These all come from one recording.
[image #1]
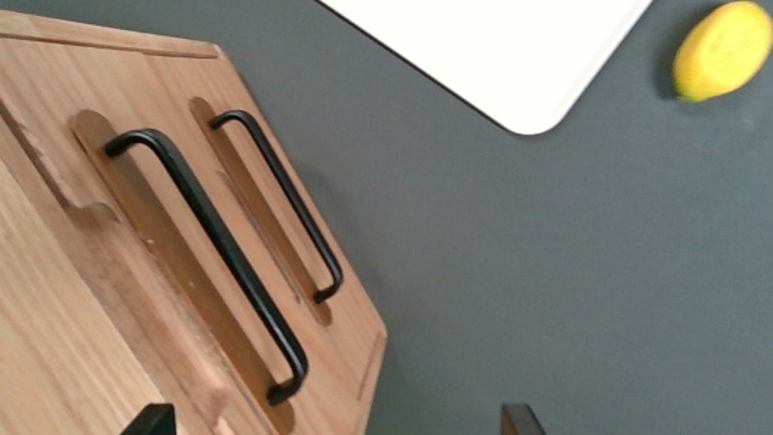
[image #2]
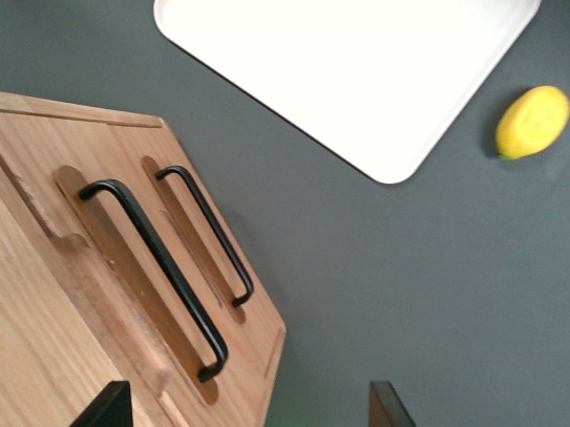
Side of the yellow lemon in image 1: right.
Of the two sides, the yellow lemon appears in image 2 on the right.
